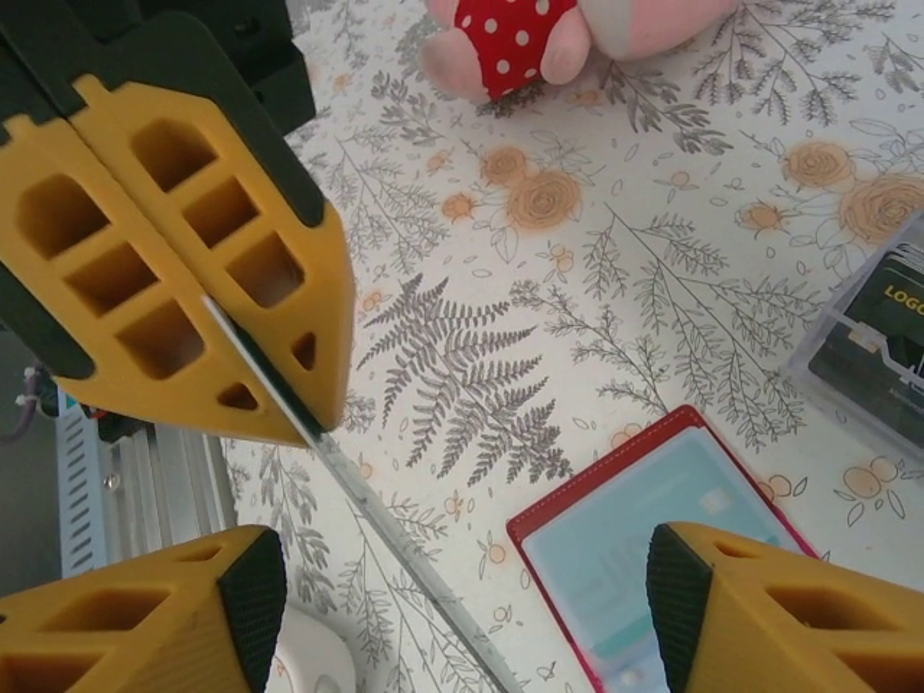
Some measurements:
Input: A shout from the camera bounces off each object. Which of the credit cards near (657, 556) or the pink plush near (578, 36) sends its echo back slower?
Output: the pink plush
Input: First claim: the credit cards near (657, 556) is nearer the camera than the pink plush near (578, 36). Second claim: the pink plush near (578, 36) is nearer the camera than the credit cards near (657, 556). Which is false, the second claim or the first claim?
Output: the second claim
